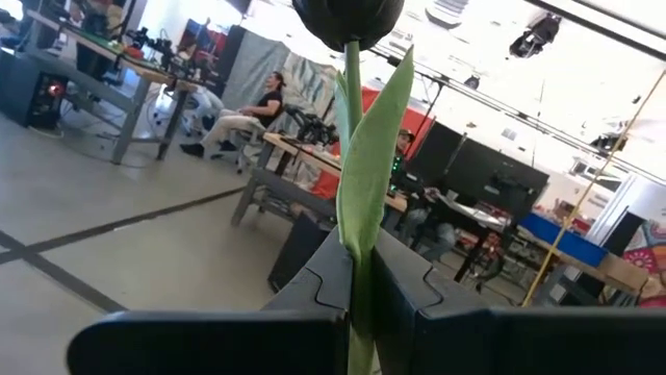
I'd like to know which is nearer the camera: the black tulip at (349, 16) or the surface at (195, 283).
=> The black tulip at (349, 16).
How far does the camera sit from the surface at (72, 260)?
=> Approximately 1.64 m.
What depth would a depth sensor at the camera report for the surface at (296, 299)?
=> Approximately 0.06 m.
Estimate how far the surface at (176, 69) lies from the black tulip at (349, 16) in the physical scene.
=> Approximately 3.42 m.
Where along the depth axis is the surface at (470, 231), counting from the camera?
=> Approximately 2.84 m.
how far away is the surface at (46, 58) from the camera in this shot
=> Approximately 2.68 m.
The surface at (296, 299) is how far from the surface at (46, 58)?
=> Approximately 3.61 m.
